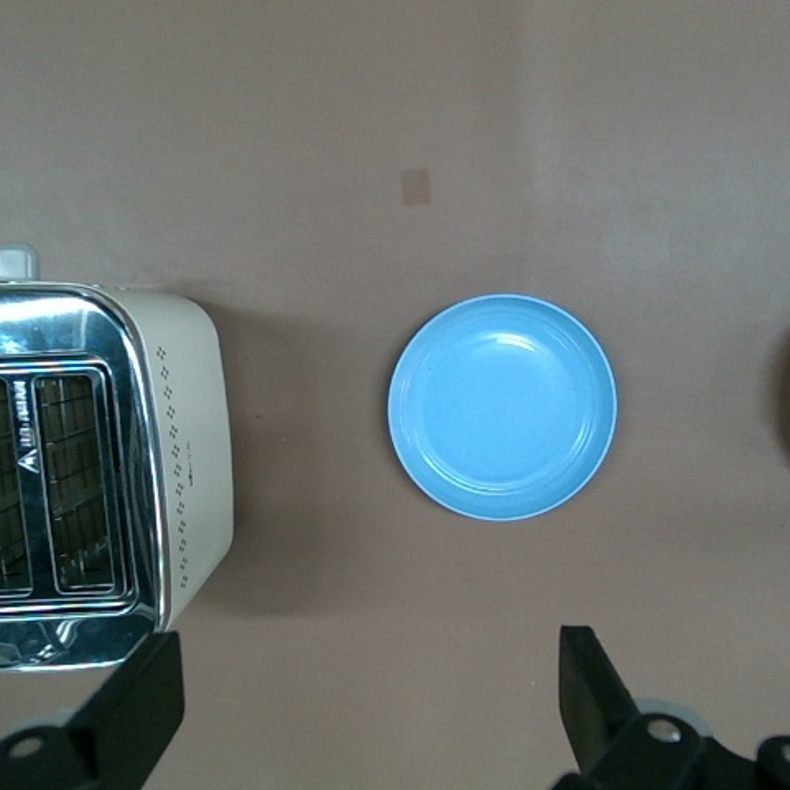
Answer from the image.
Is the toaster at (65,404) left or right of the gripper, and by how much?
0.212 m to the left.
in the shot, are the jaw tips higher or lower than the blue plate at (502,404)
Lower.
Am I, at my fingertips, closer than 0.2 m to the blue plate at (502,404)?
No.
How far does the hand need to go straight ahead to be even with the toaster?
0.242 m.
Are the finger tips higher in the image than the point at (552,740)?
Yes.
